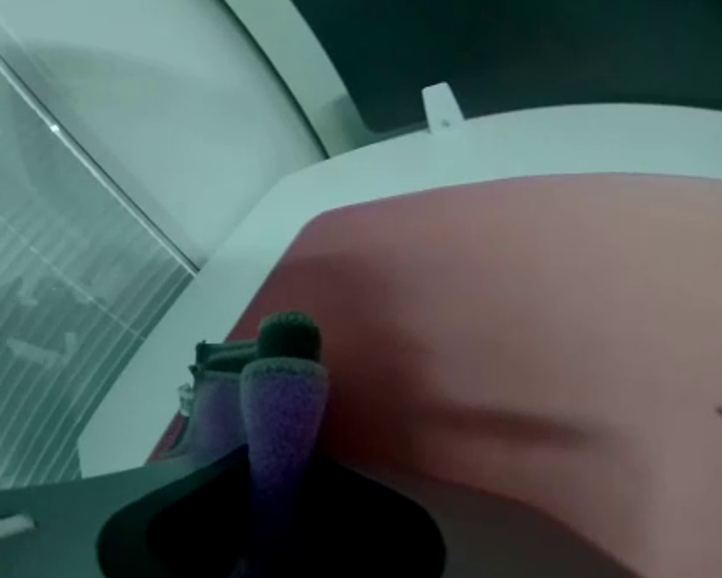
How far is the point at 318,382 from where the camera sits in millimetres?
88

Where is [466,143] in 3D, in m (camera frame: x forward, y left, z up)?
(0.280, -0.120, 0.158)

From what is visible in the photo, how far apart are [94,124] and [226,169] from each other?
9.22 inches

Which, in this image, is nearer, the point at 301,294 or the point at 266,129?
the point at 301,294

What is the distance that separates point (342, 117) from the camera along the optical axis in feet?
1.675

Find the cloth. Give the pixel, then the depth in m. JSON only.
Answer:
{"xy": [273, 457], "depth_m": 0.075}

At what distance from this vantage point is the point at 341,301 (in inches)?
7.20

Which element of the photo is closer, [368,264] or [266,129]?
[368,264]

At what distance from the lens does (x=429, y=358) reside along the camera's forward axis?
5.16 inches

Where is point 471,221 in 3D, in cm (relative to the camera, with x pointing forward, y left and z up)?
(18.9, -7.9, 4.8)

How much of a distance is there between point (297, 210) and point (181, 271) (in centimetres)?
23.3

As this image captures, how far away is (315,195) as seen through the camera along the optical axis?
13.81 inches

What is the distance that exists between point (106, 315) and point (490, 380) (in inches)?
18.33

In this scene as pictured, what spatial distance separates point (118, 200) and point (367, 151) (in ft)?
1.262

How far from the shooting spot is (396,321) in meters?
0.154

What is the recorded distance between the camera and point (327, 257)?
22.5 cm

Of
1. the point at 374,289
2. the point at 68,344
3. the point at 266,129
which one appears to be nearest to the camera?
the point at 374,289

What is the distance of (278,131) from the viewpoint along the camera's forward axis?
0.520 metres
